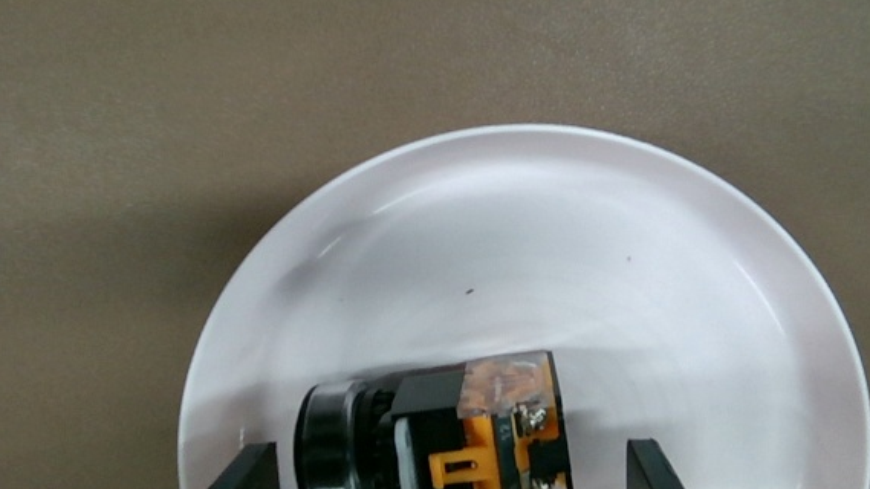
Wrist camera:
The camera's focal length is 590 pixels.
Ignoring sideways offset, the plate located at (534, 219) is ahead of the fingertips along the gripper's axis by 7 mm.
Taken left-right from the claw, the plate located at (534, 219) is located 23 mm right.
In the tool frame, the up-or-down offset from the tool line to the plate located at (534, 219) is 64 mm up.
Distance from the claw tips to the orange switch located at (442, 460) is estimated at 27 mm.
